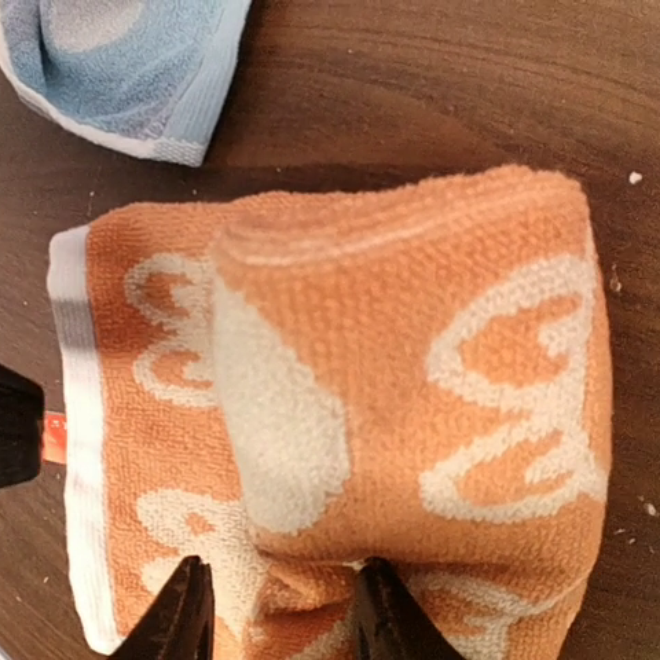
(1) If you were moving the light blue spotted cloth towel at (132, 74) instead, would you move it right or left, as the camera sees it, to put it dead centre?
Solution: right
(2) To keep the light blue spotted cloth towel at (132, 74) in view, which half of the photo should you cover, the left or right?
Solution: right
